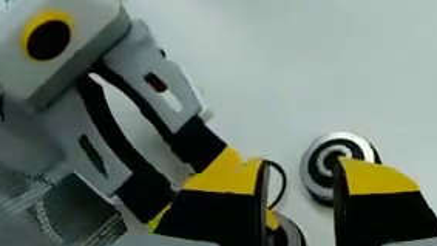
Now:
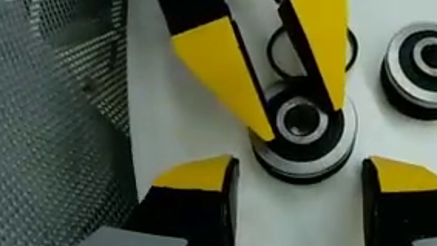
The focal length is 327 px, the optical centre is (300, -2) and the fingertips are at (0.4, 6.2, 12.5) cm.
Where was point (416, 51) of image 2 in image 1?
[319, 164]
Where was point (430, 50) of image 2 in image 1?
[329, 157]
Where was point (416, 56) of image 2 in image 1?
[320, 168]
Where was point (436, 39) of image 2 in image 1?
[331, 147]
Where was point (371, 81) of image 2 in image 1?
[302, 191]
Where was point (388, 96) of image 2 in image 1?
[316, 200]
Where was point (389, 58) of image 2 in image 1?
[301, 176]
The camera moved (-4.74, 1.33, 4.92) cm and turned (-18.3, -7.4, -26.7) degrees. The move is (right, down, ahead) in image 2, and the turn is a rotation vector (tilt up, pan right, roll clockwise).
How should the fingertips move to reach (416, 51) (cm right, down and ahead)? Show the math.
Match in image 1: (319, 164)
Lens distortion: too large to triangulate
Estimated depth ≈ 13.2 cm
Right of the camera ≈ 4.9 cm
Down from the camera ≈ 2.3 cm
From the fingertips = (right, down, depth) - fingertips = (4.9, 2.3, 13.2) - (0.4, 6.2, 12.5) = (4.5, -3.9, 0.7) cm
If I closed now, would that point be between the fingertips? no
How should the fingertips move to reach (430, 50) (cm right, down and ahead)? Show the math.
Match in image 1: (329, 157)
Lens distortion: too large to triangulate
Estimated depth ≈ 13.5 cm
Right of the camera ≈ 5.7 cm
Down from the camera ≈ 2.3 cm
From the fingertips = (right, down, depth) - fingertips = (5.7, 2.3, 13.5) - (0.4, 6.2, 12.5) = (5.3, -3.9, 1.0) cm
If I closed now, would that point be between the fingertips? no
